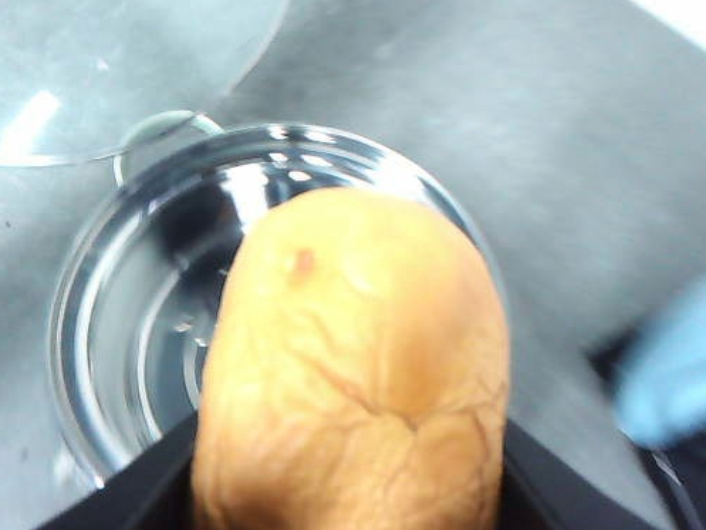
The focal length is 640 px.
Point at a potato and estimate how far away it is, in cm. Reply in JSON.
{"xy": [347, 468], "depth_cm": 7.8}
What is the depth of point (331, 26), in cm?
57.2
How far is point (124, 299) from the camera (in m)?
0.361
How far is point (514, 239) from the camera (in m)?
0.505
